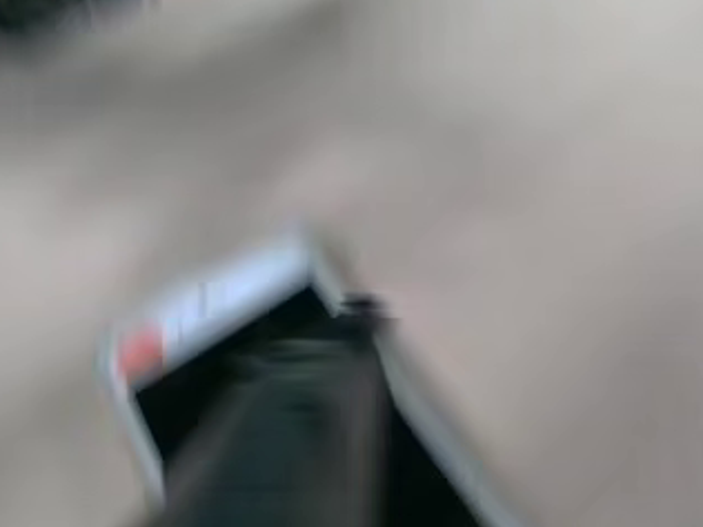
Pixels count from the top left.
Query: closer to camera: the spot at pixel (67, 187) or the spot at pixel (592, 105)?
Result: spot at pixel (592, 105)
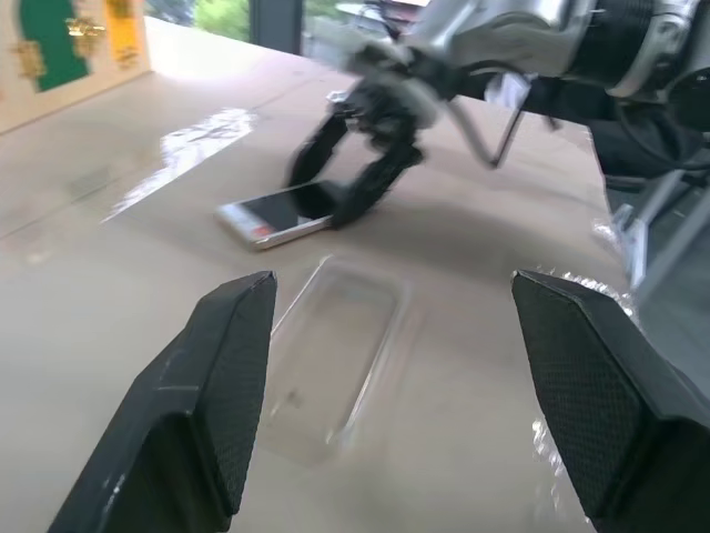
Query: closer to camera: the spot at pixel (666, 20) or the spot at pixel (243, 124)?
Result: spot at pixel (666, 20)
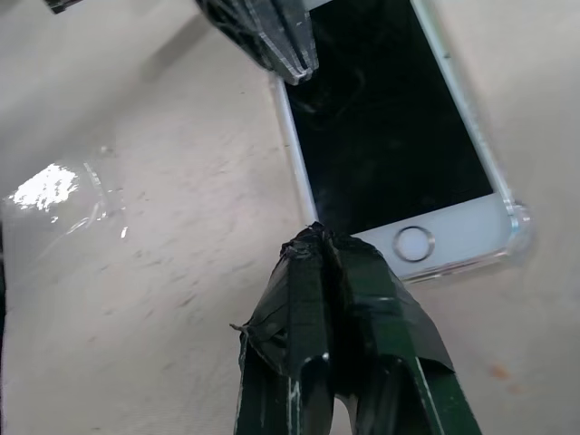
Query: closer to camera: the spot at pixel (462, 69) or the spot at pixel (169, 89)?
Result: spot at pixel (462, 69)
